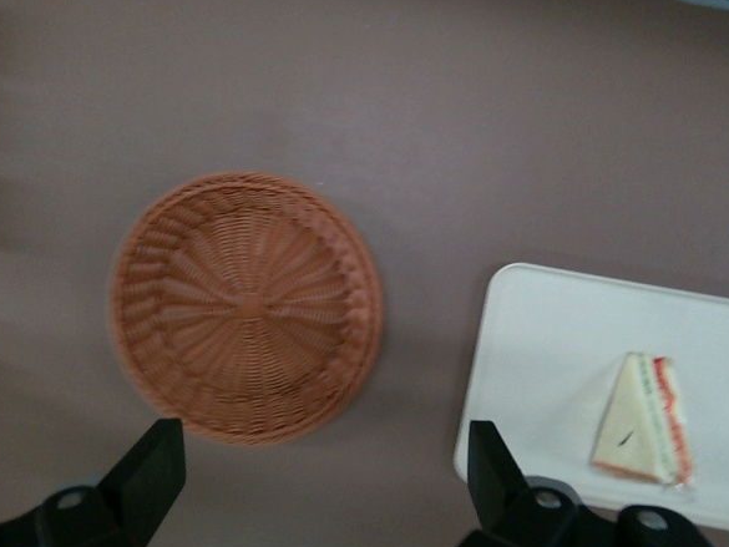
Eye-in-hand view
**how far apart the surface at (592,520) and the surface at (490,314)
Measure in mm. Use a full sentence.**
Between the surface at (592,520) and the surface at (490,314), the distance is 461 millimetres.

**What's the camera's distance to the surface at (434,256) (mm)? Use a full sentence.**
Looking through the camera, the surface at (434,256) is about 553 millimetres away.

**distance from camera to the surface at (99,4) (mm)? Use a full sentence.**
The camera sees the surface at (99,4) at a depth of 542 millimetres.

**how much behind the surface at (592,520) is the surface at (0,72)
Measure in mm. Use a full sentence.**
The extra depth of the surface at (0,72) over the surface at (592,520) is 448 millimetres.

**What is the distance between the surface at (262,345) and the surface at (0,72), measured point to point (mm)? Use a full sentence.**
Taking depth into account, the surface at (262,345) and the surface at (0,72) are 434 millimetres apart.

